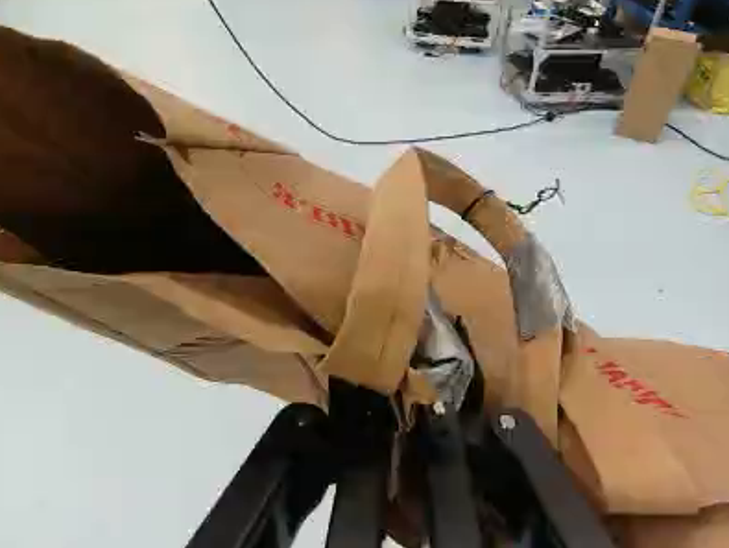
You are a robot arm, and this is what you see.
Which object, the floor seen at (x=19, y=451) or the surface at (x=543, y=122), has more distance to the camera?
That's the surface at (x=543, y=122).

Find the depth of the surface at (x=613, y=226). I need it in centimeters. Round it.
About 149cm from the camera.

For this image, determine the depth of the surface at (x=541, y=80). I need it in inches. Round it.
Looks like 82in.

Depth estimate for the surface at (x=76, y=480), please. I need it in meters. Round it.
1.00m, roughly.

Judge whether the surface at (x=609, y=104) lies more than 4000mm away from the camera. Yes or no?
no

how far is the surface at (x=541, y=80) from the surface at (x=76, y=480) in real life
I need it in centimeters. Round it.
Just about 233cm.

